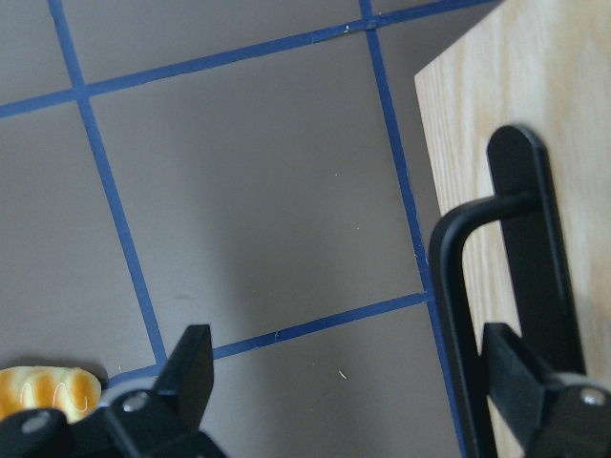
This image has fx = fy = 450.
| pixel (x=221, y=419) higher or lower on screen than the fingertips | Lower. |
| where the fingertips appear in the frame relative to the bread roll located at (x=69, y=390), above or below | Above. |
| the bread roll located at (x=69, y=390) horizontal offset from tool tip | Left by 20 cm. |
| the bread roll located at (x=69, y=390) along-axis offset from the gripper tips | 16 cm. |
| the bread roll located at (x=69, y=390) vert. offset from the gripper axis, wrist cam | Down by 12 cm. |
